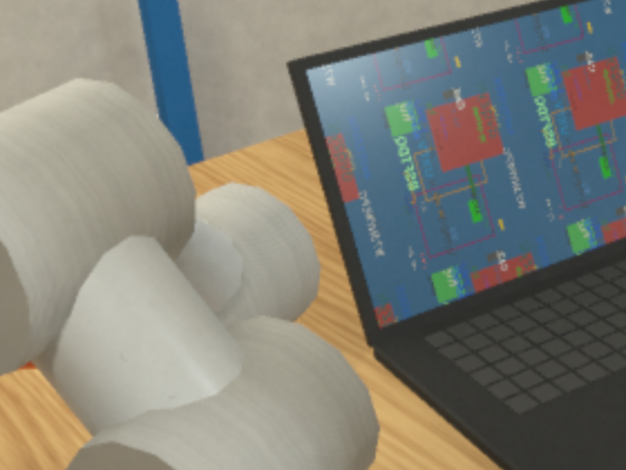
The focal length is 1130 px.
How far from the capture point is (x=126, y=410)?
0.422m

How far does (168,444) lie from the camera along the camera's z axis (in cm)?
40.1

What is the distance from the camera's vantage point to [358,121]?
778 mm

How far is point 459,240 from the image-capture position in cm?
80.5

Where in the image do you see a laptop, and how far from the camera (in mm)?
(544,240), 832 mm

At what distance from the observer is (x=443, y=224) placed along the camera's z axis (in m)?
0.801

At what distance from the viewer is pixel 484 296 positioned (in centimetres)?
81.2
